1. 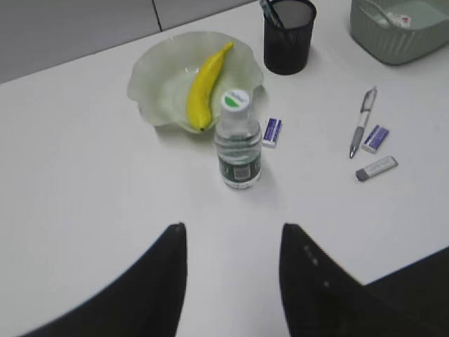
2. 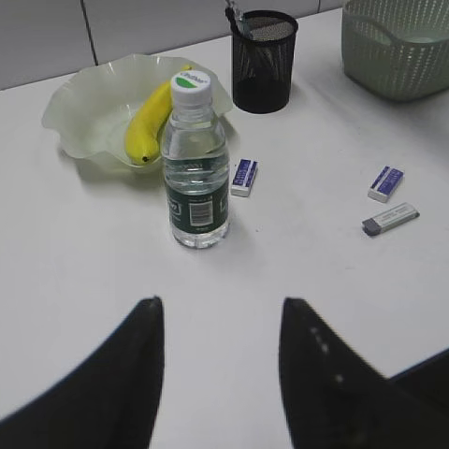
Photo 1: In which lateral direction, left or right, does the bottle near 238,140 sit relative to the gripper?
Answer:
Right.
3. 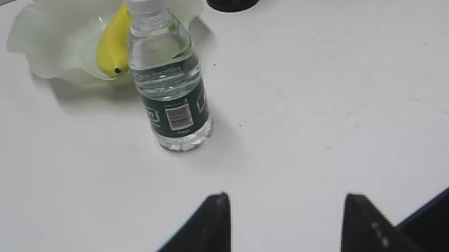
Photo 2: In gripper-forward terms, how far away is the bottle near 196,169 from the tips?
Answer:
About 25.2 cm.
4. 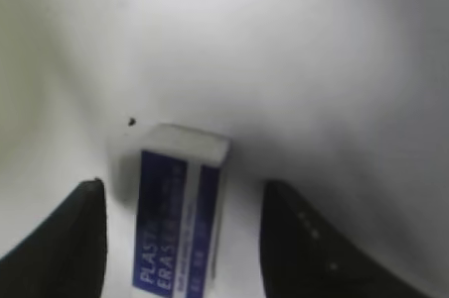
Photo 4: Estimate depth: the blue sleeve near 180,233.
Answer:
About 12.5 cm.
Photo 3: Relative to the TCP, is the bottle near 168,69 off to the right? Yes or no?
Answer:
No.
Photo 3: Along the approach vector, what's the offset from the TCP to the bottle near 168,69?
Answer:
About 24.2 cm.
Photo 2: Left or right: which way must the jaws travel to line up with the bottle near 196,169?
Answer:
Left.
